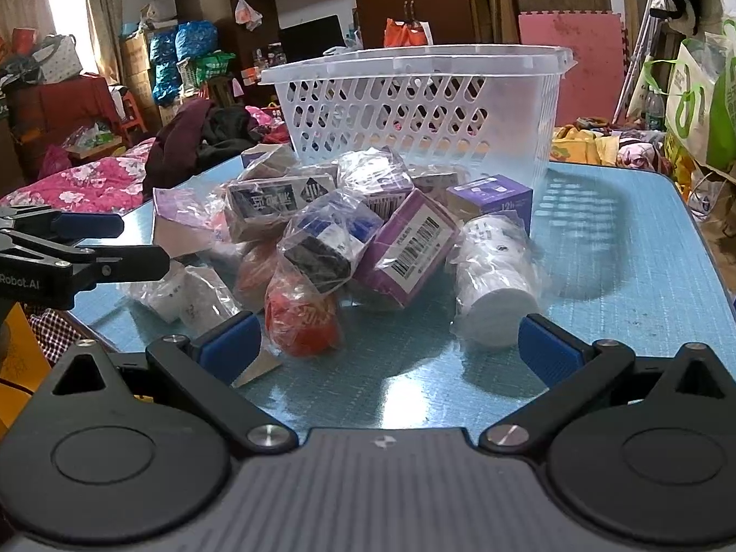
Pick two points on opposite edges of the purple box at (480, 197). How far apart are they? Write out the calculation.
Physical size ~ 5.9 cm
Opposite edges: (448, 190), (531, 208)
Apparent size = sqrt((531 - 448)**2 + (208 - 190)**2) = 85 px
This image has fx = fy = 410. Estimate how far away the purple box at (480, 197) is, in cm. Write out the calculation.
Depth = focal length * physical size / apparent size = 410 * 5.9 / 85 = 28.5 cm
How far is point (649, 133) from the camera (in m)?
1.195
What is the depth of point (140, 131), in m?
3.045
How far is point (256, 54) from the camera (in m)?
3.097
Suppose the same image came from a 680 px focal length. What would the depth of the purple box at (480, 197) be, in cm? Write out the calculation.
Depth = focal length * physical size / apparent size = 680 * 5.9 / 85 = 47.2 cm
